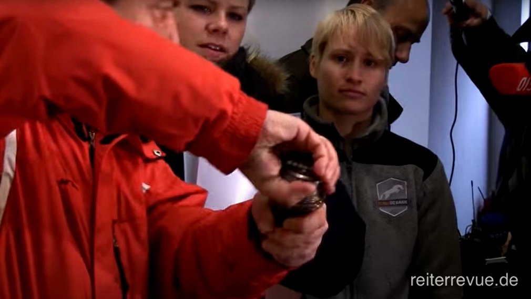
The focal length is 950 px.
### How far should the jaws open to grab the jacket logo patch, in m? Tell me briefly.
Something like 0.07 metres.

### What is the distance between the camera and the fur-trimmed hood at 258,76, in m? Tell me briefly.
Roughly 2.40 metres from the viewpoint.

